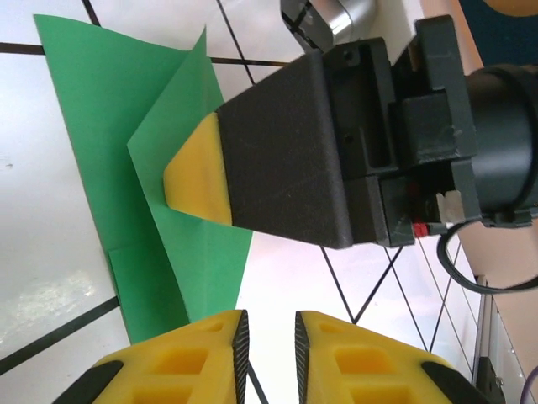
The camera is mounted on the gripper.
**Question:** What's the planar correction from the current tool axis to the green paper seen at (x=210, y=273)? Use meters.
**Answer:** It's 0.029 m to the left and 0.027 m down in the gripper's frame.

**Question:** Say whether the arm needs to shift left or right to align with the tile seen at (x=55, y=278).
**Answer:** I'm going with left.

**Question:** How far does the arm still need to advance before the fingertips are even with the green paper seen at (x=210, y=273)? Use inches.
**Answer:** Estimated 2.3 in.

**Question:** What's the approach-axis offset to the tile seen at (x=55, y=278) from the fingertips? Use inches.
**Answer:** The tile seen at (x=55, y=278) is 0.8 in ahead.

